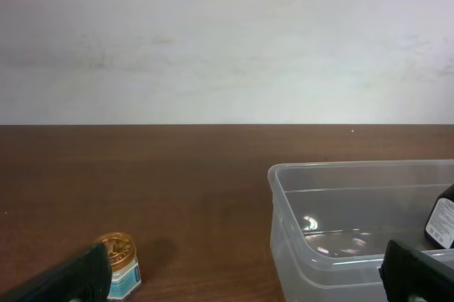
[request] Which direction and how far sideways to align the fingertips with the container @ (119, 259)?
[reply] Left 4.4 inches
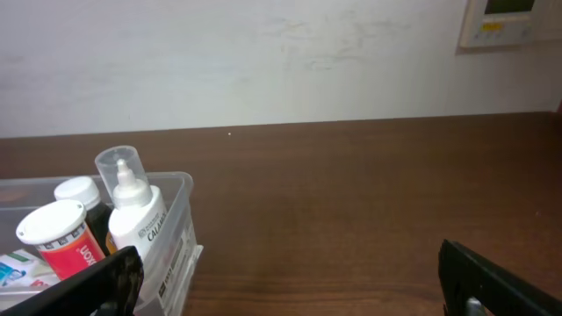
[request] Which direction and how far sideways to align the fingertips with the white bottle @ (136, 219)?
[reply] Left 4.5 inches
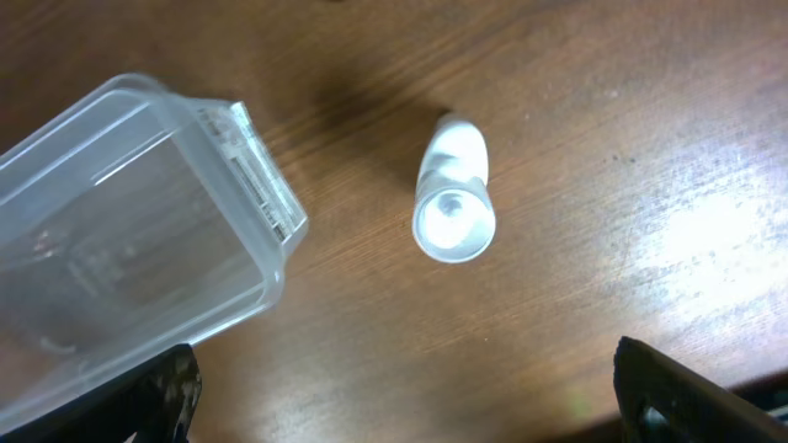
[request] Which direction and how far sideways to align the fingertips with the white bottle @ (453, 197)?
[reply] Right 0.9 inches
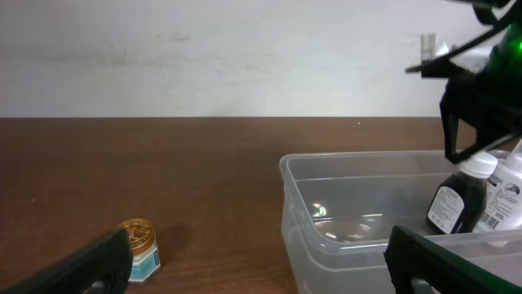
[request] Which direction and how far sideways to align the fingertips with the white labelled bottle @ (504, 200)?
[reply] Right 11.1 inches
